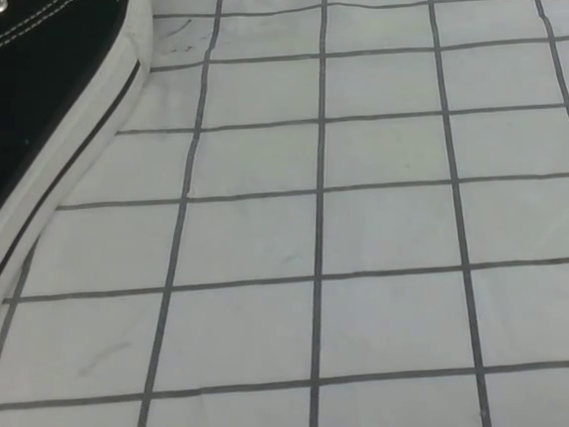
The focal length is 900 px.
Prompt: Check whether the distance from the camera to the point at column 398, row 421 exceeds 570 mm.
Response: No.

Prompt: How far into the scene is the point at column 199, row 142, counting from the camera?
Response: The camera is 375 mm from the point at column 199, row 142.

Prompt: What's the distance to the point at column 219, row 98 from the camera position?
Response: Close to 395 mm.

Prompt: Can you see whether the point at column 249, row 411 or the point at column 337, row 220 is farther from the camera?
Response: I'd go with the point at column 337, row 220.

Prompt: How far is the point at column 113, row 341 from where the picture was taken?
Response: About 306 mm.

Prompt: How far is the point at column 0, row 0 away from the point at column 219, row 98?
Response: I'd say 96 mm.

